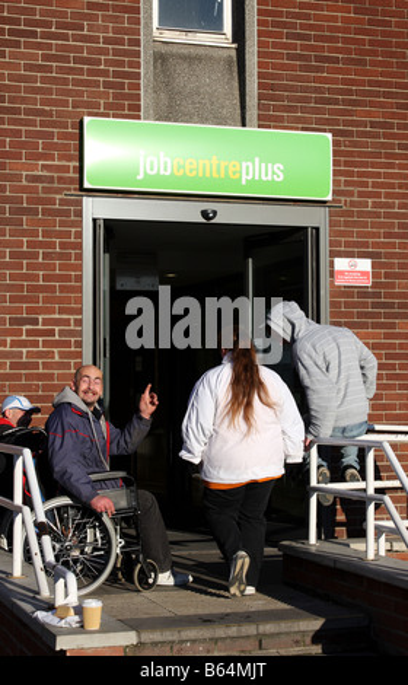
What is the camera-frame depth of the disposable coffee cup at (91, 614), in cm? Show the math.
Edge pixels: (91, 598), (91, 631)
True size across the line of sight: about 15.9 cm
Size in pixels = 631 - 598 = 33 px
Focal length: about 1090 px
Depth = focal length * true size / size in pixels = 1090 * 15.9 / 33 = 525.2 cm
